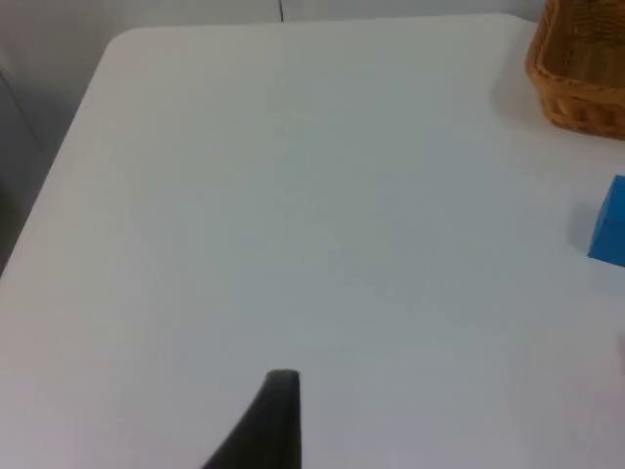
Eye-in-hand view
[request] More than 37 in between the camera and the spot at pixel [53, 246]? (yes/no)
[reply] No
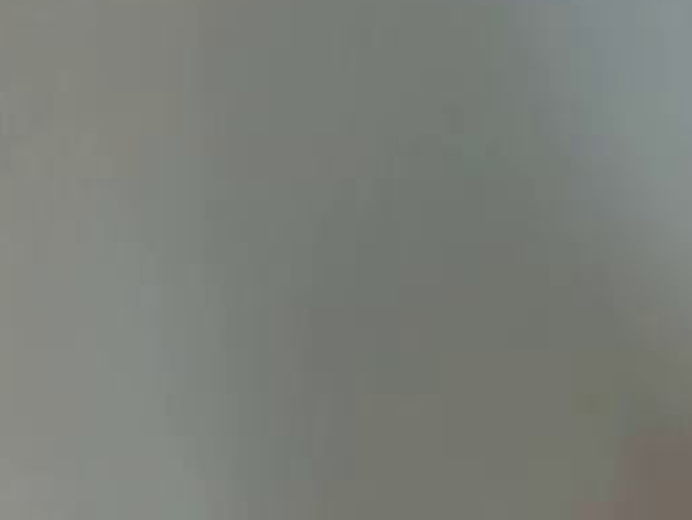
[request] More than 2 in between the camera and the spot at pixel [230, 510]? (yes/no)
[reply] Yes
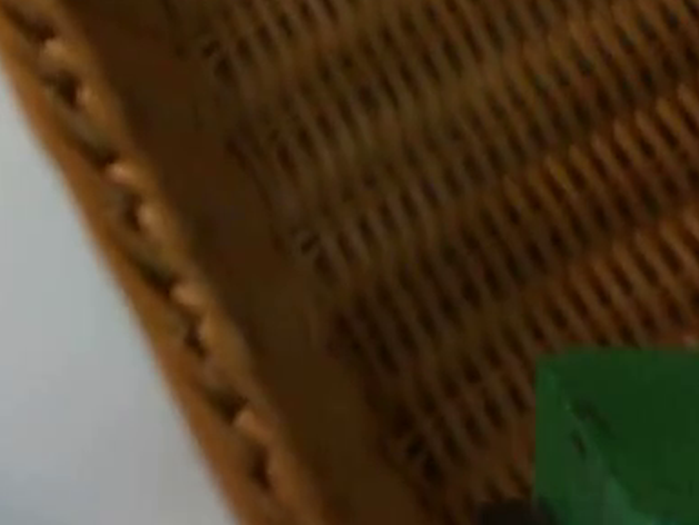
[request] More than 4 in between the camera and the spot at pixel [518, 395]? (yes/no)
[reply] Yes
